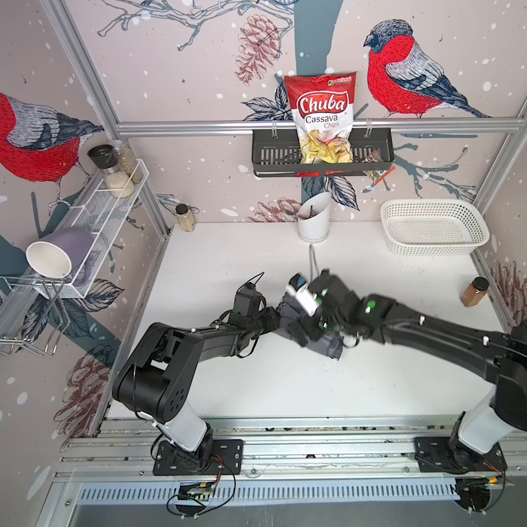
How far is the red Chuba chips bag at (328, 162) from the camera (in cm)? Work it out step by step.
Endpoints: (304, 162), (352, 162)
Physical size ≈ 13.7 cm
Apparent size = 352 − 304 = 48 px
Focal length ≈ 320 px
Depth = focal length × physical size / apparent size = 320 × 13.7 / 48 = 91.3 cm
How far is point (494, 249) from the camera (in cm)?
112.6
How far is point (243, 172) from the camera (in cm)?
110.6
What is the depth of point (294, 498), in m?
0.70
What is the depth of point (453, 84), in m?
0.90
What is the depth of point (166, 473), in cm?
72.5
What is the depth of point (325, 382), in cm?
87.4
